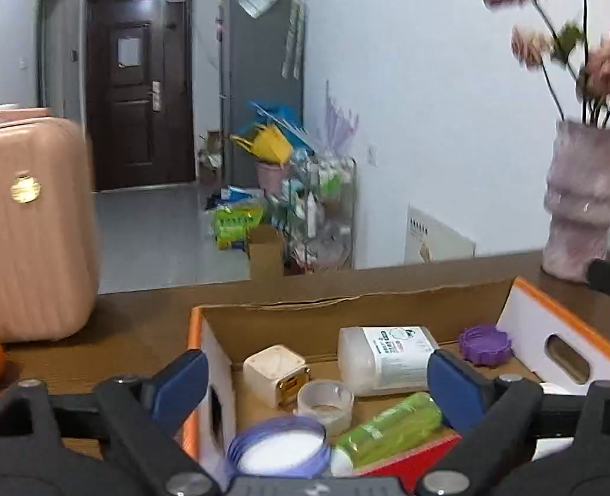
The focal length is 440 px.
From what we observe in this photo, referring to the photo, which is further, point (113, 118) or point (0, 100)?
point (113, 118)

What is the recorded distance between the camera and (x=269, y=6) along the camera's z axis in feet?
8.660

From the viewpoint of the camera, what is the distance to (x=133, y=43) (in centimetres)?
396.0

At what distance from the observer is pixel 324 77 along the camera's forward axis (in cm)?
244.7

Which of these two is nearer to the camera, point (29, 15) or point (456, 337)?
point (456, 337)

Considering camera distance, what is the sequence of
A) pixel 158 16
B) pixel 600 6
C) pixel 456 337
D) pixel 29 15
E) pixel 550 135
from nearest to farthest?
pixel 456 337
pixel 600 6
pixel 550 135
pixel 29 15
pixel 158 16

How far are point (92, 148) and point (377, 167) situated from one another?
3533mm

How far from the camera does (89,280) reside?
442mm

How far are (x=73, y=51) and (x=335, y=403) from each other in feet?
14.829

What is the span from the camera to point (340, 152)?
2.260 metres

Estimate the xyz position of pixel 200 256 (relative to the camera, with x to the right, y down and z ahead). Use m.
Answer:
(-0.660, 0.053, 2.727)

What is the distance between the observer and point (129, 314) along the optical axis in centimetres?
49.8

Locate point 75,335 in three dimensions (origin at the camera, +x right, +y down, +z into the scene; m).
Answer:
(-0.259, 0.098, 0.442)

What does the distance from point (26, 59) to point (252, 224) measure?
2.060 metres

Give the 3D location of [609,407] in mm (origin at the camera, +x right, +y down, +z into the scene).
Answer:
(69, 36, 77)

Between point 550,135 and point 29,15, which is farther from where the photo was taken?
point 29,15

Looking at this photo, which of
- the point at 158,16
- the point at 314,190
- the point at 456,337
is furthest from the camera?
the point at 158,16

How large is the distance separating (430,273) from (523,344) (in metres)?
0.233

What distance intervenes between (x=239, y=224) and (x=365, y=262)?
994 mm

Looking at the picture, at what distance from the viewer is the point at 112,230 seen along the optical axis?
3.200 metres

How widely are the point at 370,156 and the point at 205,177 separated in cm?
257.4

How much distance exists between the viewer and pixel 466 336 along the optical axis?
0.412 m

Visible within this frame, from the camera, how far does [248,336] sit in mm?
389
